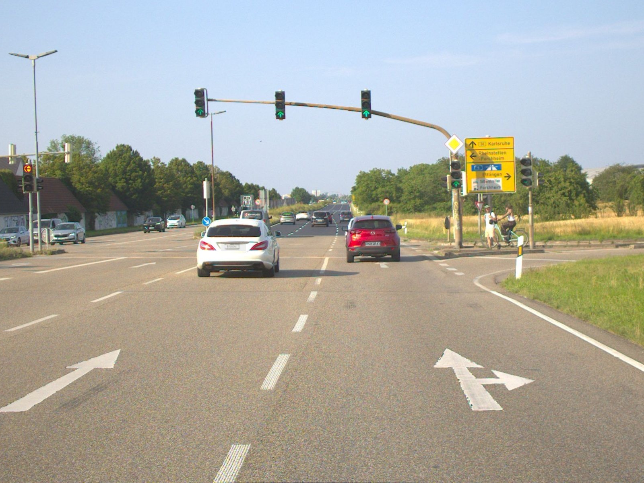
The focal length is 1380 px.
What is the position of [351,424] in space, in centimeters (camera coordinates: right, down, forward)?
(21, 130, 987)

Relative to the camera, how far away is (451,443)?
898cm

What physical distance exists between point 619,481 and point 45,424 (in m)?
4.22

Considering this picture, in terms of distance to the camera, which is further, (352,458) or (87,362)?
(87,362)

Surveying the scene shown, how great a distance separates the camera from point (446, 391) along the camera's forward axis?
11.7 m

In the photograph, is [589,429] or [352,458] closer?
[352,458]

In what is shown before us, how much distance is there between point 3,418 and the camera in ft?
33.7

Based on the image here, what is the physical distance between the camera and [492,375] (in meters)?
12.7

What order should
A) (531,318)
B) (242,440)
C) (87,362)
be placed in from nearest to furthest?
(242,440) → (87,362) → (531,318)

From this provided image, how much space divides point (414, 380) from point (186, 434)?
11.5 feet

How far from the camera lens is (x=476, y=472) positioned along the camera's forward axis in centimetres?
816

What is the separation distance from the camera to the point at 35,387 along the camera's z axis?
1201 centimetres

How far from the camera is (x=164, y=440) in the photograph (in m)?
9.17

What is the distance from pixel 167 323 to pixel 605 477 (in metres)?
11.5

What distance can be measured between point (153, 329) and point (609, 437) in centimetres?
974

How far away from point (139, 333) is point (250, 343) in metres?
2.05

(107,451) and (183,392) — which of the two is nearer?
(107,451)

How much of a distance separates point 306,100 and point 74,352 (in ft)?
136

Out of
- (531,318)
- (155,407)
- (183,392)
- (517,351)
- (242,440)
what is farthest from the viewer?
(531,318)

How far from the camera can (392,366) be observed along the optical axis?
539 inches

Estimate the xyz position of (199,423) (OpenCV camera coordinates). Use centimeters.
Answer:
(-88, 130, 994)

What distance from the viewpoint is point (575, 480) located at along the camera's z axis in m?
7.81

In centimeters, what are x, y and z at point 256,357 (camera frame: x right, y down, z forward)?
(-68, 120, 1436)
